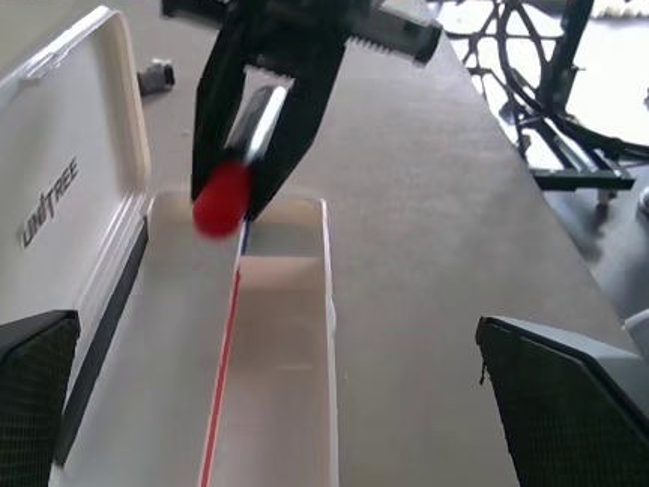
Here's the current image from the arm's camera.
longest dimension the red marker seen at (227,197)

1.1 inches

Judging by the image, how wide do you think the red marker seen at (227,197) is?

0.7 inches

